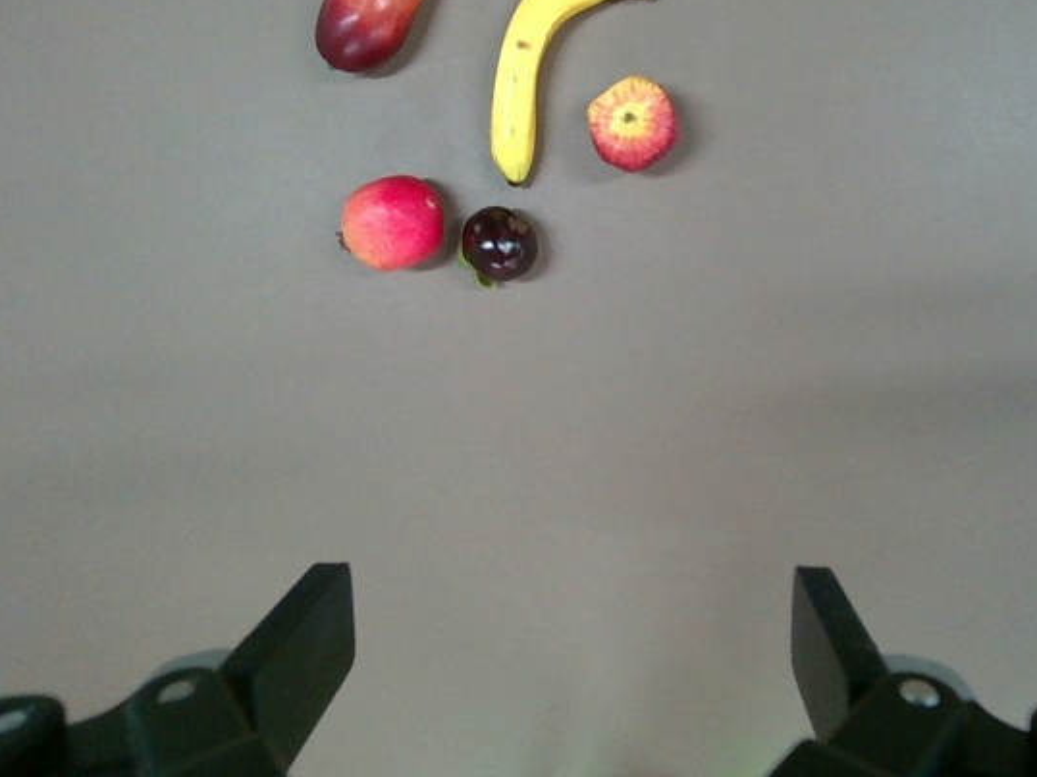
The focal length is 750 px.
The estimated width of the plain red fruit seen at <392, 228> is 78 mm.
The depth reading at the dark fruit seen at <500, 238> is 582 mm.
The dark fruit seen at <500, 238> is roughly 59 mm across.
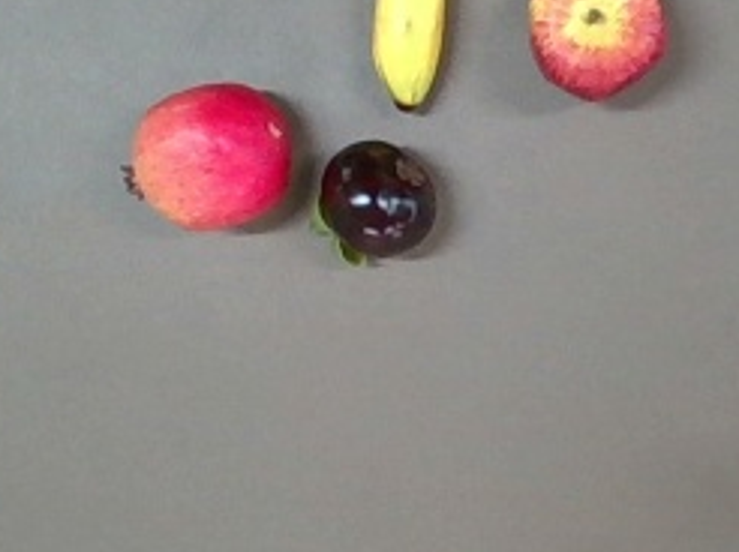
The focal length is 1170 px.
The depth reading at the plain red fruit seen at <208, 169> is 578 mm.
